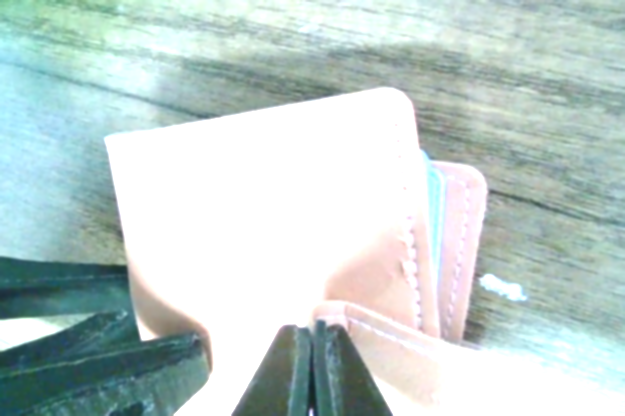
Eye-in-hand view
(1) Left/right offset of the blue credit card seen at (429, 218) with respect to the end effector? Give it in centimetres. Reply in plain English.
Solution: For the blue credit card seen at (429, 218): 2.3 cm to the right.
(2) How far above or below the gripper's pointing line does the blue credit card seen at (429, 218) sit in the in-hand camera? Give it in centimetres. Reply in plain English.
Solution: Should be 2.5 cm up.
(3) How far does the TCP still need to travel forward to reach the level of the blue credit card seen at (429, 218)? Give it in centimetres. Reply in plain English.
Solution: Around 1.1 cm to go.
